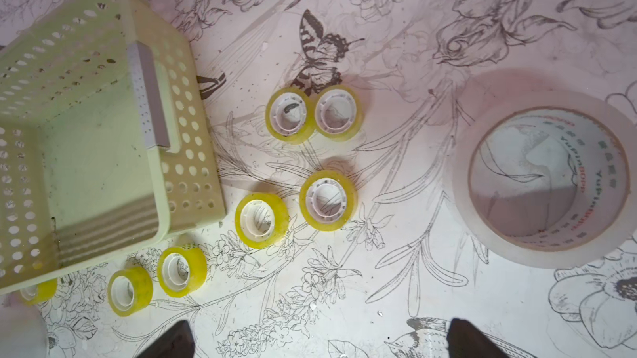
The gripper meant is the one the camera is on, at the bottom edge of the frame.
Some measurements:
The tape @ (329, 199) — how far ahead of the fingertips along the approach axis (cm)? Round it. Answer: 15 centimetres
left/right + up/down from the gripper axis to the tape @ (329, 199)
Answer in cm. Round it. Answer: 1 centimetre to the right; 3 centimetres down
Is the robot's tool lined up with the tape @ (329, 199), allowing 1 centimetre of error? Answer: No
